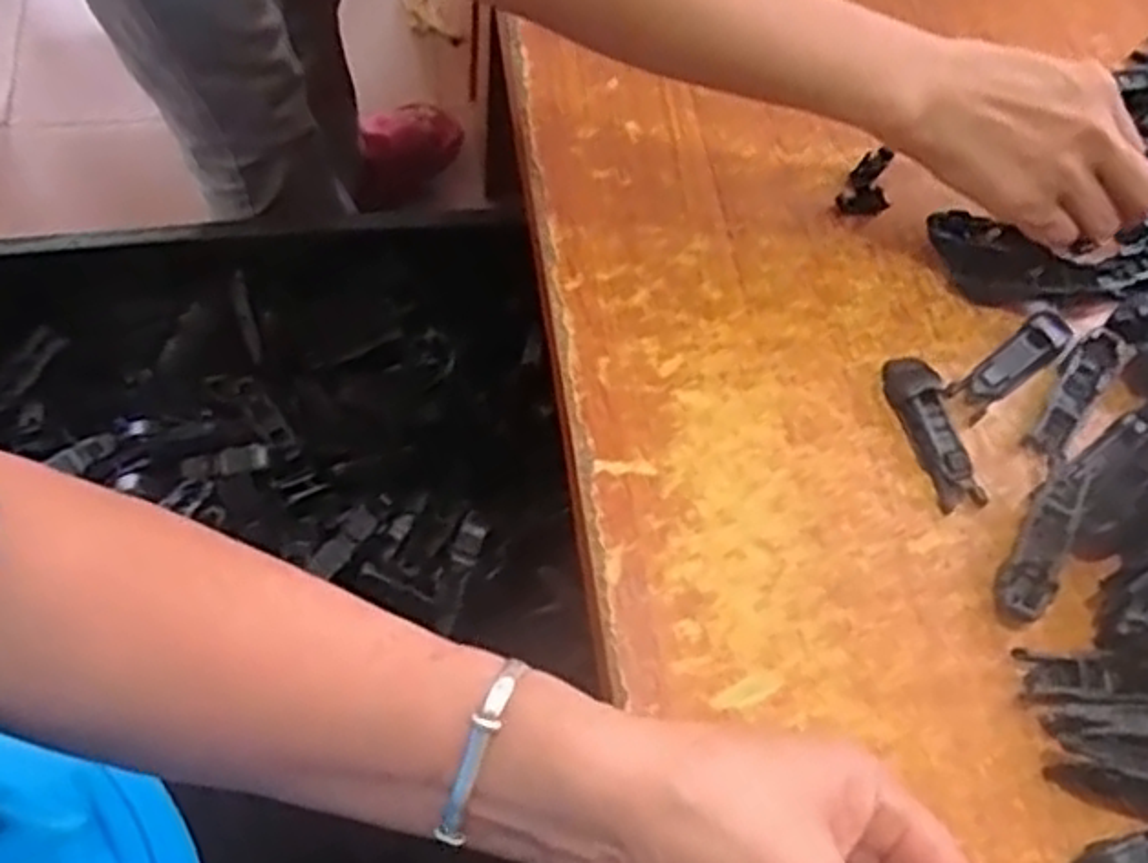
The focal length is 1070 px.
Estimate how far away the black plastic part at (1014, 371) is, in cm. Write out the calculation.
Edges: (957, 414), (1066, 320)
Real span ≈ 6.4 cm
Apparent span = √((1066 − 957)² + (414 − 320)²) = 144 px
Distance = focal length × real span ÷ apparent span = 1070 × 6.4 ÷ 144 = 47.6 cm
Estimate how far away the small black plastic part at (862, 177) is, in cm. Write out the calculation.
Edges: (872, 149), (872, 216)
Real span ≈ 3.3 cm
Apparent span = 216 − 149 = 67 px
Distance = focal length × real span ÷ apparent span = 1070 × 3.3 ÷ 67 = 52.7 cm
